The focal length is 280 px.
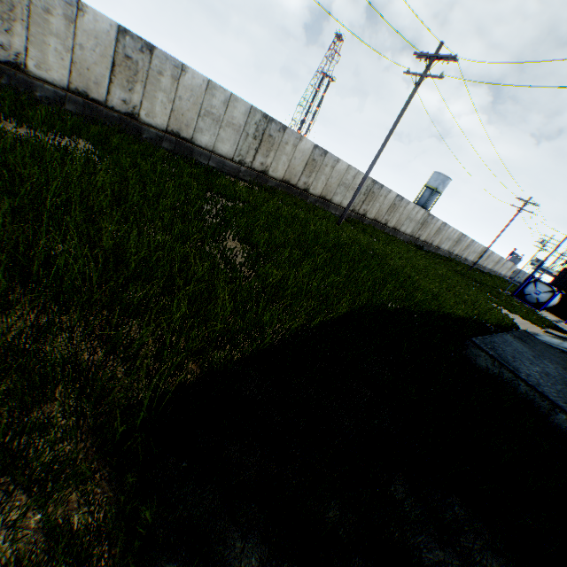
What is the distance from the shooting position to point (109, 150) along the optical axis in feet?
30.6

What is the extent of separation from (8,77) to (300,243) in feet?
38.9

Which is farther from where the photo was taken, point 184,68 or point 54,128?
point 184,68

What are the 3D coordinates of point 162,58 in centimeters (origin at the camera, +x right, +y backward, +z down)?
(-504, -1180, -939)

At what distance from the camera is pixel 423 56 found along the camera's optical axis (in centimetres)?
1384

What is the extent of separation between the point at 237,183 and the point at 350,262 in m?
6.71

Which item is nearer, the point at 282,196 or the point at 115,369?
the point at 115,369

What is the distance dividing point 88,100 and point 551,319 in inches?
1701

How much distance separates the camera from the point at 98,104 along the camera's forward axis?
11633 mm

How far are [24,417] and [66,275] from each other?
68.3 inches

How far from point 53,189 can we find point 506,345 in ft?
41.1

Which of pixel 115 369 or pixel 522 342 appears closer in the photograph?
pixel 115 369

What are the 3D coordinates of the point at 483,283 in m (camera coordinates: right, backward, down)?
(20.77, -29.47, 0.05)

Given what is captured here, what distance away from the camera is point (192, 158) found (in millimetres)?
14656

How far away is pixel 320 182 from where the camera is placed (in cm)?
1995

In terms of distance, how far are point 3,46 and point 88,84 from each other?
7.75ft

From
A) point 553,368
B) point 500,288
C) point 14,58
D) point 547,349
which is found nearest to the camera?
point 553,368

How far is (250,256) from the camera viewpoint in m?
7.07

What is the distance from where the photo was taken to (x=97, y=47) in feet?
35.0

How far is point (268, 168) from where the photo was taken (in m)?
17.3

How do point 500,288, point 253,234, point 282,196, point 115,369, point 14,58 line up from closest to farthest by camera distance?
point 115,369
point 253,234
point 14,58
point 282,196
point 500,288

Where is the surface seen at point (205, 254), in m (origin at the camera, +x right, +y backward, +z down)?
(-1.57, -5.69, -0.58)

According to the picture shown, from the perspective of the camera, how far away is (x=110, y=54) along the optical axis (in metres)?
11.0
